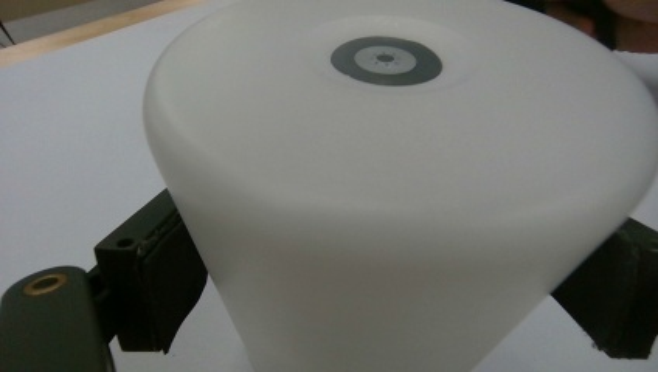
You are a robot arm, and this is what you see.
From the camera's viewpoint, the farther of pixel [545, 316] and pixel [573, 290] is pixel [545, 316].
From the camera's viewpoint, the closer of pixel [627, 253] and pixel [17, 84] is pixel [627, 253].
Pixel [152, 168] lies at roughly twenty-one centimetres from the camera.
Between pixel [65, 89] and pixel [401, 264], the one closer to the camera is pixel [401, 264].
The distance separating pixel [152, 168] and pixel [545, 316] is roughly twenty-three centimetres.
The 3D distance between pixel [401, 264] and pixel [573, 290] comes to six centimetres.
